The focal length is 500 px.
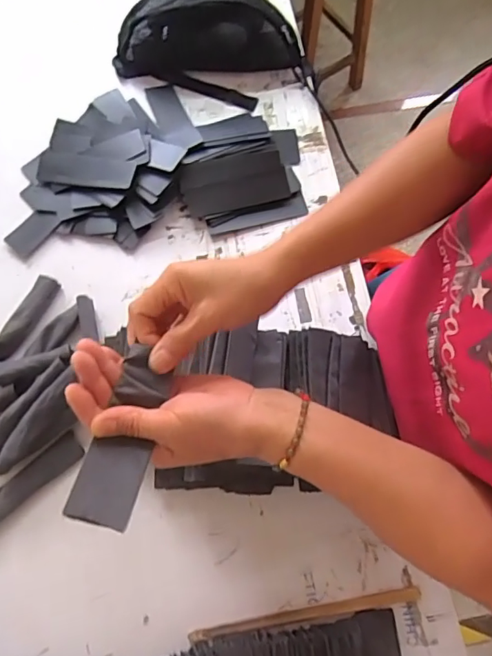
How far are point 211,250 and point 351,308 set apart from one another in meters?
0.22

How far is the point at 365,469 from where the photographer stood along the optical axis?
1.208ft

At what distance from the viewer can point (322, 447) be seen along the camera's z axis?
14.61 inches

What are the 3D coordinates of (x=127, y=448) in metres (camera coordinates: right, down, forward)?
(-0.087, 0.088, 0.365)

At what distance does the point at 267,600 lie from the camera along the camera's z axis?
0.59m

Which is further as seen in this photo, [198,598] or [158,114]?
[158,114]

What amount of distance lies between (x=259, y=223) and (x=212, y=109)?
21.6cm

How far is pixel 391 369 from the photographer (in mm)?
508

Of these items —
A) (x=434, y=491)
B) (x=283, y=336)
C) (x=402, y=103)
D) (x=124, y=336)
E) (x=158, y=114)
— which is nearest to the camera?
(x=434, y=491)

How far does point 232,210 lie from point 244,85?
236 mm

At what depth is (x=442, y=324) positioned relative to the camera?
377 millimetres

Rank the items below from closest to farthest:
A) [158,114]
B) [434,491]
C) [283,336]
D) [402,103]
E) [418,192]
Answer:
[434,491]
[418,192]
[283,336]
[158,114]
[402,103]

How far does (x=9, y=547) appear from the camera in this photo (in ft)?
1.99

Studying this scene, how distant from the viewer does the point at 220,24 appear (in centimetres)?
76.8

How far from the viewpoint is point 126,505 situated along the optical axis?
0.35 metres

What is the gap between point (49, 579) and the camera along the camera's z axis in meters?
0.60

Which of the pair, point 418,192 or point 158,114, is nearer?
point 418,192

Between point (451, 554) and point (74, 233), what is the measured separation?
2.050 feet

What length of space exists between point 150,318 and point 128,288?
0.32m

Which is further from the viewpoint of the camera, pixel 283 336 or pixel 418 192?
pixel 283 336

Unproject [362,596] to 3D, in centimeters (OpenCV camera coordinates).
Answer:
(13.8, 31.6, 58.5)

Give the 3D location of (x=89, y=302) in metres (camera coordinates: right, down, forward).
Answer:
(-0.210, -0.034, 0.670)

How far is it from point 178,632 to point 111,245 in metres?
0.51
